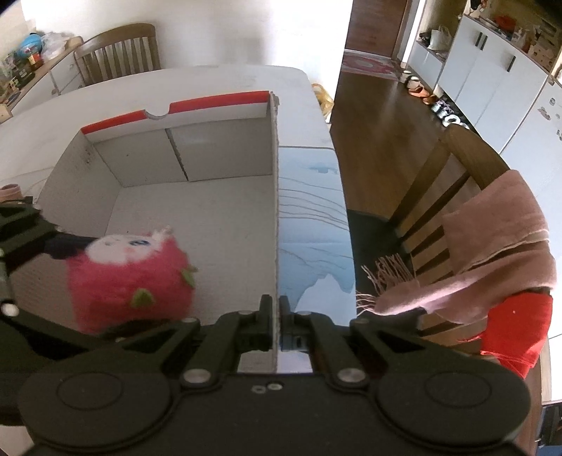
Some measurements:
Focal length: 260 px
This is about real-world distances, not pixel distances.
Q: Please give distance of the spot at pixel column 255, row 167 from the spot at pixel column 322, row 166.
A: 10.7 centimetres
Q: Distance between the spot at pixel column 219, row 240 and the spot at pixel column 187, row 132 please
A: 10.0 centimetres
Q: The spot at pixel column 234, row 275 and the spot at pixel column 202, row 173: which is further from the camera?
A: The spot at pixel column 202, row 173
